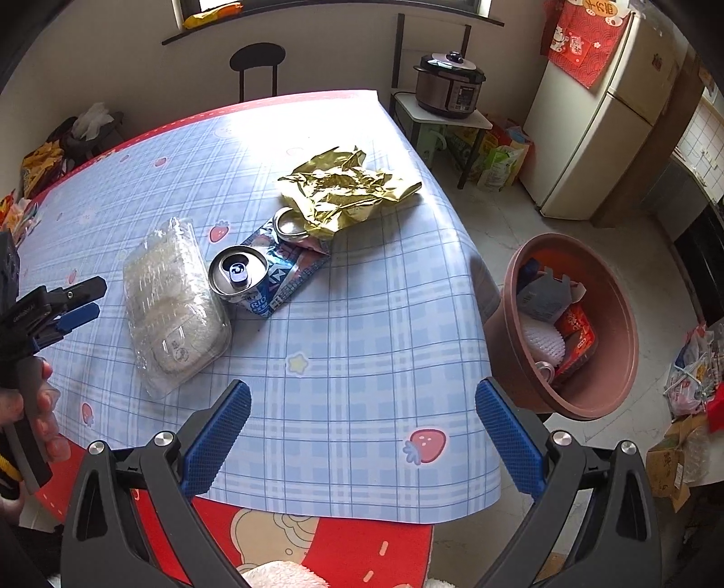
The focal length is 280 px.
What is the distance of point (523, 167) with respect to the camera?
1311 mm

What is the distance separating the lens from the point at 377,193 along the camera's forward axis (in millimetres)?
263

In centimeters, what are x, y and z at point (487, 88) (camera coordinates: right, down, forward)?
(70.2, -117.8, 108.5)

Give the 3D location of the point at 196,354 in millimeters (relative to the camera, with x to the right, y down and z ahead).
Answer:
(-134, 44, 197)

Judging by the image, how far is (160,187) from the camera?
0.325 m

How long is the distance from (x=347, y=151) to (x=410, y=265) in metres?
0.169

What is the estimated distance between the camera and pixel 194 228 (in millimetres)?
284

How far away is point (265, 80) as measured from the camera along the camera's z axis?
3.078ft

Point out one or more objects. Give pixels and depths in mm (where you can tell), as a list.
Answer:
- pressure cooker (450, 86): 797 mm
- cream fridge (597, 118)
- red hanging cloth (583, 35)
- tabletop (362, 316): 229 mm
- black stool (256, 61)

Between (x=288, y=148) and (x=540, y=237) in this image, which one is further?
(x=288, y=148)

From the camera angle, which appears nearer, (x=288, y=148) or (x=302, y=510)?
(x=302, y=510)

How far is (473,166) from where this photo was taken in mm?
1289

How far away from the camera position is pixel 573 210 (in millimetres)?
1201

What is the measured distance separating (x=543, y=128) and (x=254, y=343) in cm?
165.1

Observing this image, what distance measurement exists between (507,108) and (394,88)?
0.713 metres

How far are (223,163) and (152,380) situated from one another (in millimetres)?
311

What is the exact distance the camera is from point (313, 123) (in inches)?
14.91

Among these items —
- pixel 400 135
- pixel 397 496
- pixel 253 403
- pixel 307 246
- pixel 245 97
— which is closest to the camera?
pixel 397 496
